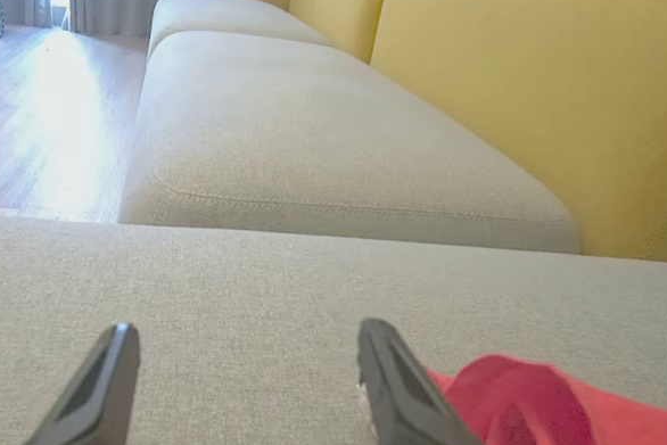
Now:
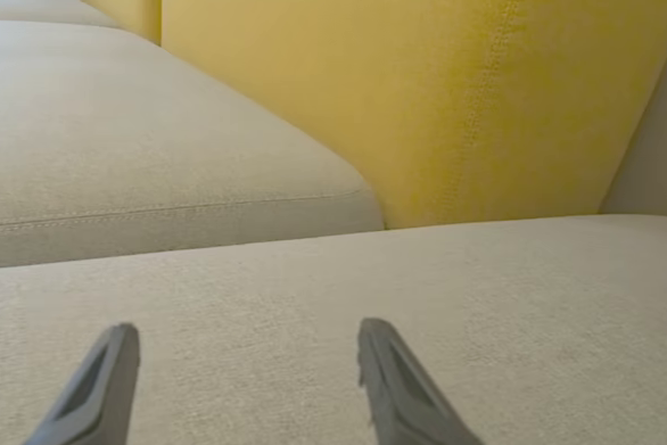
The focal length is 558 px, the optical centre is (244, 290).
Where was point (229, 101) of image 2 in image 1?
[440, 124]
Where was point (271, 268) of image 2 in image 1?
[487, 264]
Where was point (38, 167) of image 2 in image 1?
[282, 160]
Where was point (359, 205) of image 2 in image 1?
[558, 233]
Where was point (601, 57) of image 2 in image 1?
out of view
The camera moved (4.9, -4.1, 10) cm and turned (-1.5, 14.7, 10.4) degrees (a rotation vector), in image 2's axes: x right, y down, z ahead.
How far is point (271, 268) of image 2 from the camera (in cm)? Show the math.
Match in image 1: (487, 264)
Lens distortion: small
With the camera's turn undone = (487, 264) rotated by (1.5, -14.7, -10.4) degrees = (323, 224)
Shift in x = 323 - 271 = 52 px
Pixels from centre = 323 - 244 = 79 px
Depth = (focal length * move right - pixels from centre * move ahead) / shift = (558 * 4.9 - 79 * 10) / 52 = (2734.2 - 790) / 52 = 1944.2 / 52 = 37.4 cm
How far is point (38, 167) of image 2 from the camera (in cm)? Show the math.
Match in image 1: (282, 160)
Lens distortion: small
With the camera's turn undone = (282, 160) rotated by (1.5, -14.7, -10.4) degrees = (112, 150)
Shift in x = 112 - 38 = 74 px
Pixels from centre = 112 - 244 = -132 px
Depth = (focal length * move right - pixels from centre * move ahead) / shift = (558 * 4.9 - (-132) * 10) / 74 = (2734.2 - (-1320)) / 74 = 4054.2 / 74 = 54.8 cm
